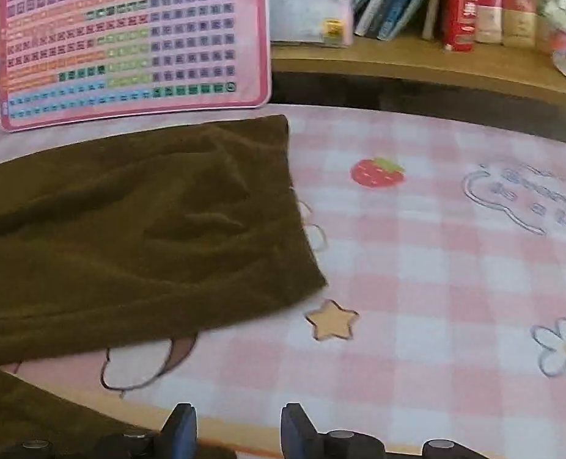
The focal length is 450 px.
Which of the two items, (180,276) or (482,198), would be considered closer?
(180,276)

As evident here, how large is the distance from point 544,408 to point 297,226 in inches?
6.33

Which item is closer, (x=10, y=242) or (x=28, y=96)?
(x=10, y=242)

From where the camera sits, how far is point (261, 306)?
8.90 inches

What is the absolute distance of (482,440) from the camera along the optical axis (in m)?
0.164

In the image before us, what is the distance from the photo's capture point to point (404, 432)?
17.0 centimetres

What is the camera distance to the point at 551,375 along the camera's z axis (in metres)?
0.185

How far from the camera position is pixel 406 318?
217 millimetres

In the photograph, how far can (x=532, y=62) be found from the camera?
0.411 meters

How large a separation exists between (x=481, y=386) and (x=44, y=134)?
1.484 feet

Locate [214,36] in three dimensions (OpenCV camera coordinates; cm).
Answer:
(-5.8, -18.2, 39.8)

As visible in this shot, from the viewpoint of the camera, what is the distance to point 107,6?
1.319ft

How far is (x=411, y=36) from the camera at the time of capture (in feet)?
1.487

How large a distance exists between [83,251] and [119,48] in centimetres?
25.3

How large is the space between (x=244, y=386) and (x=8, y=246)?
0.627 feet

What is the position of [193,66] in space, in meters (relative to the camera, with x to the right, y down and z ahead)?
(-0.080, -0.156, 0.407)

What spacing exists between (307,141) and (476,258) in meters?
0.166

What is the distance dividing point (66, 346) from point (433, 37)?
45.4 centimetres

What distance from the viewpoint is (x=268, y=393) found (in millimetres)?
188

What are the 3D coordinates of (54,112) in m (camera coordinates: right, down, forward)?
(-0.237, -0.133, 0.435)

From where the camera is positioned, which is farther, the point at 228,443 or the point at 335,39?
the point at 335,39

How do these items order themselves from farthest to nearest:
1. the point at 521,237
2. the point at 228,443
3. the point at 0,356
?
the point at 521,237, the point at 0,356, the point at 228,443

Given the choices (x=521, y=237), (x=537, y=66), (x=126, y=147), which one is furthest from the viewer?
(x=537, y=66)
